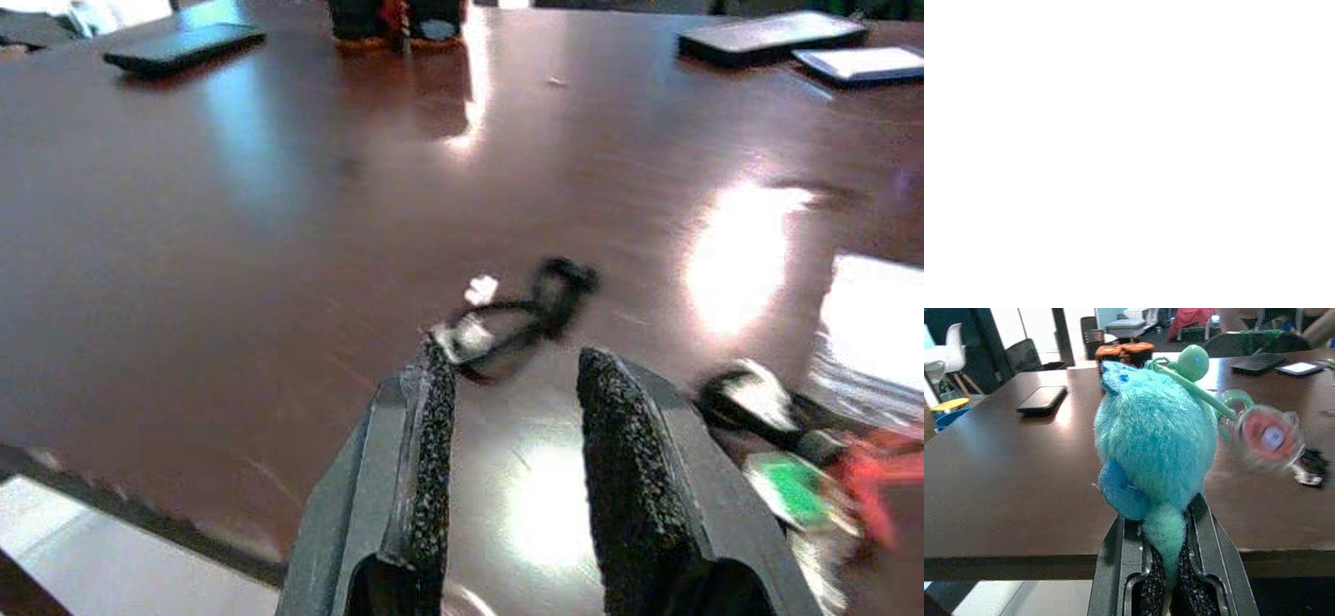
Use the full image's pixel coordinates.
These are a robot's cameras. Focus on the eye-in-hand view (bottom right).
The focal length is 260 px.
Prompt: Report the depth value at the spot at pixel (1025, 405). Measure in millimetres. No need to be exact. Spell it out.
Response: five hundred seventy-two millimetres

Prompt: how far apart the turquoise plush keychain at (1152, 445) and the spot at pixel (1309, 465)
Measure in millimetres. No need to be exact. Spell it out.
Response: three hundred thirty-six millimetres

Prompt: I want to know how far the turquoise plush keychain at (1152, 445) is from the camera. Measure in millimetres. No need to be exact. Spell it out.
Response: seventy-four millimetres

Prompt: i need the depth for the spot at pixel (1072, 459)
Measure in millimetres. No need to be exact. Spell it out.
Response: four hundred millimetres

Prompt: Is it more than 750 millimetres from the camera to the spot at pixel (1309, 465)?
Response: no

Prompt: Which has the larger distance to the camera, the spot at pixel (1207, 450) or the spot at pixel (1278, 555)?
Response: the spot at pixel (1278, 555)

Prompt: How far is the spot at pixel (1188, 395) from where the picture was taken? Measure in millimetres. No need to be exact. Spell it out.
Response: eighty-six millimetres

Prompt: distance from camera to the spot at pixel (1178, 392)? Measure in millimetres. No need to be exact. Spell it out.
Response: eighty-three millimetres

